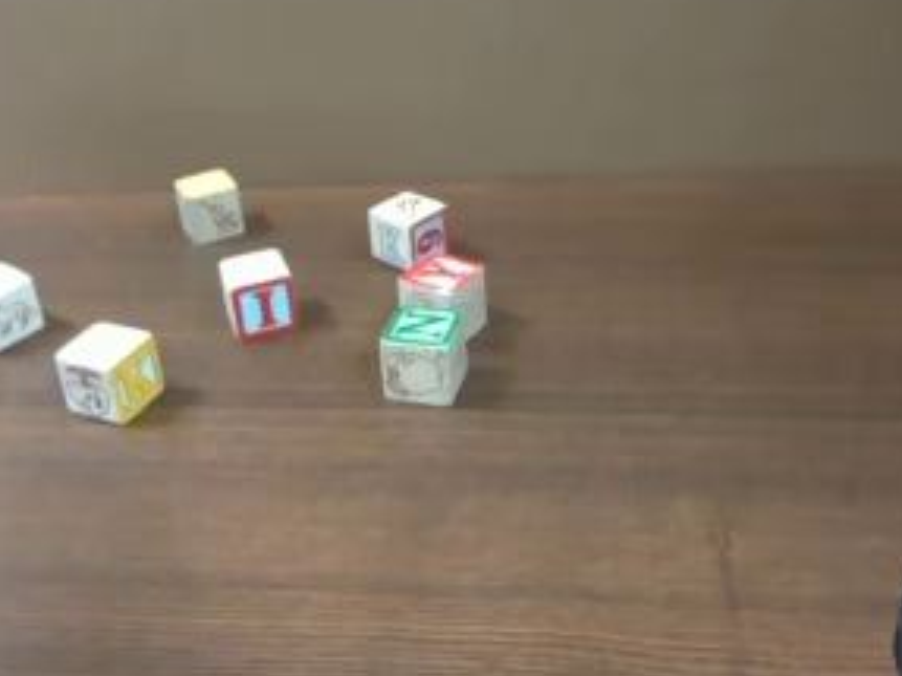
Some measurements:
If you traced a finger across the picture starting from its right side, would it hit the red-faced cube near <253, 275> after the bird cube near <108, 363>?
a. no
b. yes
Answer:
a
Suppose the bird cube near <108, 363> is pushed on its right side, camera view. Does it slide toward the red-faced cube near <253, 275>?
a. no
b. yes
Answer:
a
